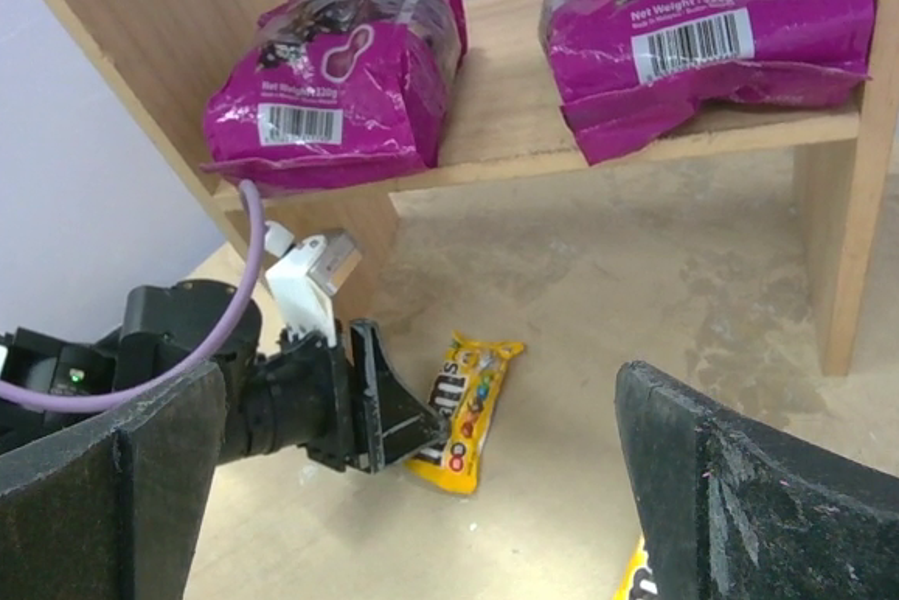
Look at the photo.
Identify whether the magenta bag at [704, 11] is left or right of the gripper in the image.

Right

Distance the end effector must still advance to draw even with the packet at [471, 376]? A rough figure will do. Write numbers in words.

Eight inches

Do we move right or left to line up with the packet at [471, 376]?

Right

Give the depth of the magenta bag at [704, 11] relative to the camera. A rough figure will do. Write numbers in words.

Eleven inches

